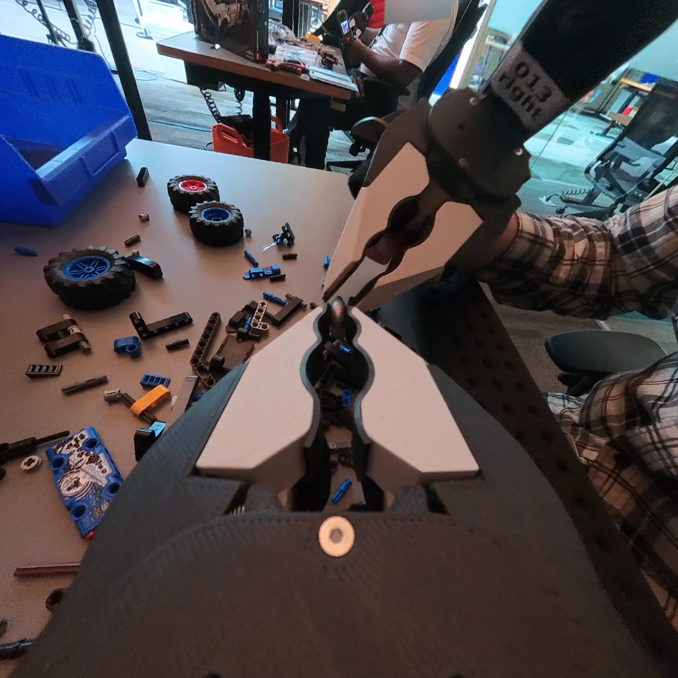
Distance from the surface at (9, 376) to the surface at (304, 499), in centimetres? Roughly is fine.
21 cm
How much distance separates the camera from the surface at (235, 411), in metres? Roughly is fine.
0.08 m
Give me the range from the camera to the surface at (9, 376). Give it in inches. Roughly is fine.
7 in
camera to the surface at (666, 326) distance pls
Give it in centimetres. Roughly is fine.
174 cm
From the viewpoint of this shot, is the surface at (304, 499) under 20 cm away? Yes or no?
Yes
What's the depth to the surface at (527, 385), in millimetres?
240 mm
